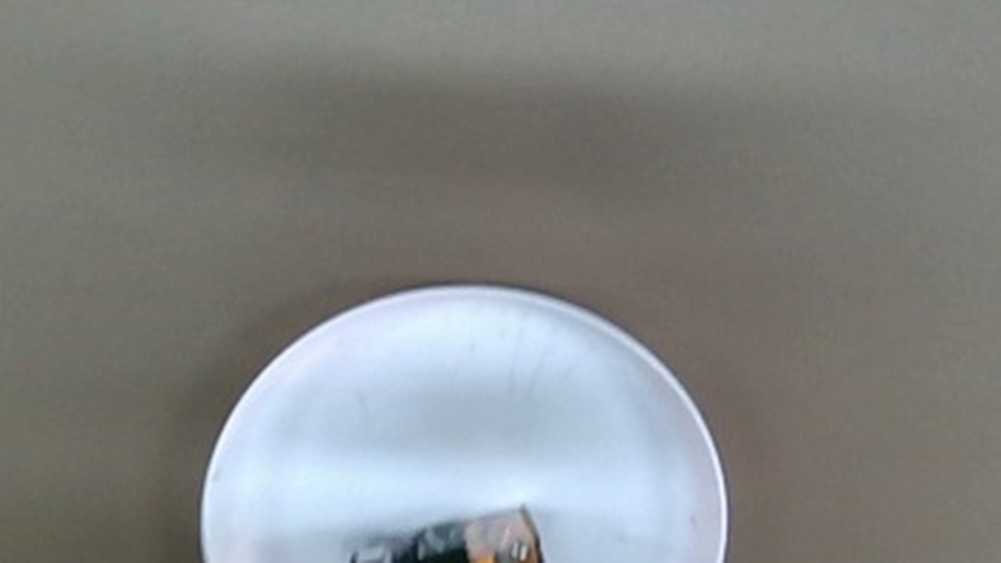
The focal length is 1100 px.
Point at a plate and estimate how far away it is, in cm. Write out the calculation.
Position in the image: (436, 403)
Endpoints: (202, 520), (725, 520)
Apparent size = 725 − 202 = 523 px
Actual size ≈ 18.6 cm
Depth = focal length × actual size ÷ apparent size = 1100 × 18.6 ÷ 523 = 39.1 cm
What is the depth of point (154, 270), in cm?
37.0
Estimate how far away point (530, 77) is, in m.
0.35
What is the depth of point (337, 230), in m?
0.37
